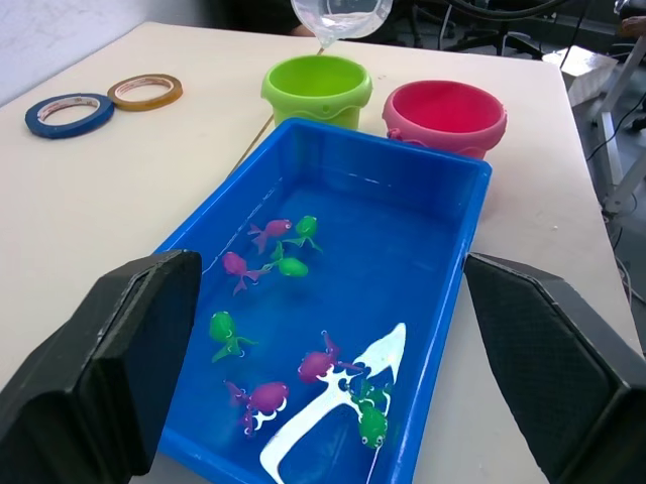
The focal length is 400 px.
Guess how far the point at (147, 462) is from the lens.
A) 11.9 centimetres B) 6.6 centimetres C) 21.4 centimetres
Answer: B)
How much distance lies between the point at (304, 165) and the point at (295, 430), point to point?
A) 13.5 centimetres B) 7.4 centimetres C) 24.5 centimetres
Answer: C)
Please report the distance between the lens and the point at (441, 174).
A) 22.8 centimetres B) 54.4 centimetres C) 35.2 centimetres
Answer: C)
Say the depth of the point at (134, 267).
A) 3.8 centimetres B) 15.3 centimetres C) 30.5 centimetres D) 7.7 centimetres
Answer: D)
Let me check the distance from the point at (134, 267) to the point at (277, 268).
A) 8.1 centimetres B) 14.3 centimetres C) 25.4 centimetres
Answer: C)
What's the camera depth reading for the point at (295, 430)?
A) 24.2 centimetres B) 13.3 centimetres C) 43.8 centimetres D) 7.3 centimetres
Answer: A)
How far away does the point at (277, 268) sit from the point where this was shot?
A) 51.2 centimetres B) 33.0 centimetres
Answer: B)
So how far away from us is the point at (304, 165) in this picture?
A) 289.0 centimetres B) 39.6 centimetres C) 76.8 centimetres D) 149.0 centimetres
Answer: B)
